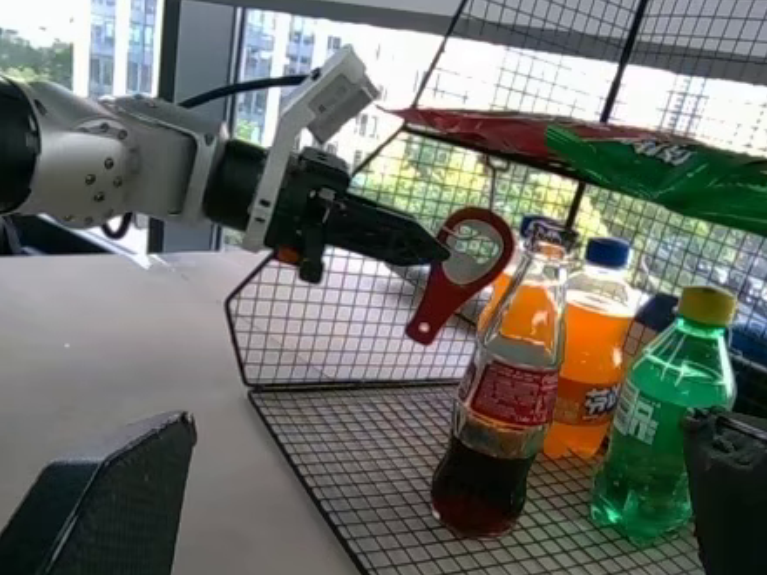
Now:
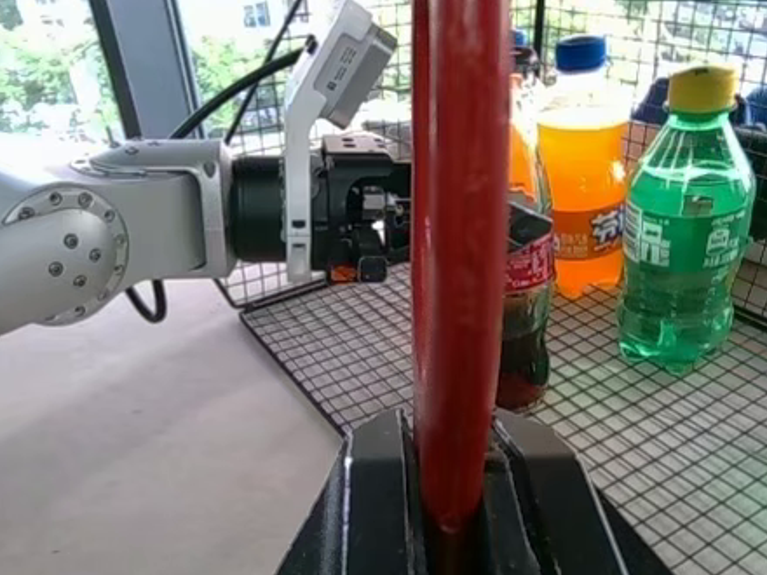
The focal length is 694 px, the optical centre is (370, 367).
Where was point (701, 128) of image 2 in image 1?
[701, 335]
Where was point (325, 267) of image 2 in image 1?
moved
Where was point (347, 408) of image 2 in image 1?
[335, 499]
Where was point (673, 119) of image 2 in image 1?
[679, 322]
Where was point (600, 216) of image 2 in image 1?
[594, 391]
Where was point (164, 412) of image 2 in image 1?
hidden
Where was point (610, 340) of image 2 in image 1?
[582, 502]
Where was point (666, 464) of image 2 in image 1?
out of view
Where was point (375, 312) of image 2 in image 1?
[374, 423]
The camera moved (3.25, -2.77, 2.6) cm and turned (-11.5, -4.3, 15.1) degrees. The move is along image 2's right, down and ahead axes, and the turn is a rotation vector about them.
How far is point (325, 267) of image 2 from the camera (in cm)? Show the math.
In image 1: it moved, so can't triangulate
Depth by eye ≈ 31.1 cm
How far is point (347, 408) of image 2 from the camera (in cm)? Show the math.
In image 1: (335, 499)
Lens distortion: small
With the camera's turn undone = (335, 499) rotated by (11.5, 4.3, -15.1) degrees = (404, 357)
Parallax in x = 404 - 347 = 57 px
Pixels from centre = 404 - 370 = 34 px
Depth = (focal length * move right - pixels from centre * move ahead) / parallax = (694 * 3.25 - 34 * 2.6) / 57 = (2255.5 - 88.4) / 57 = 2167.1 / 57 = 38.0 cm
